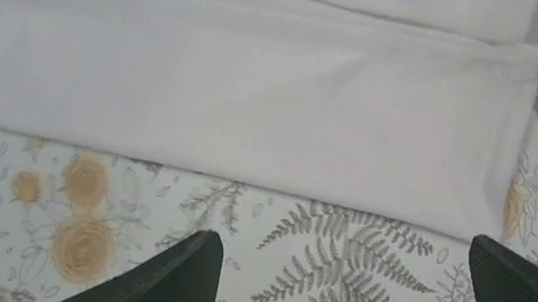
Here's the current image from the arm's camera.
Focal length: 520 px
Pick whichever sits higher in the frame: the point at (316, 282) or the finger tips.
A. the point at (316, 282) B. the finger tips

B

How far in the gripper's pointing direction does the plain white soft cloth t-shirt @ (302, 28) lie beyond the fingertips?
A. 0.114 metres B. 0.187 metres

B

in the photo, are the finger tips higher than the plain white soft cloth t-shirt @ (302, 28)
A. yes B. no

B

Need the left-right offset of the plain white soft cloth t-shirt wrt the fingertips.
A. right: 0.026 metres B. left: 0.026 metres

B

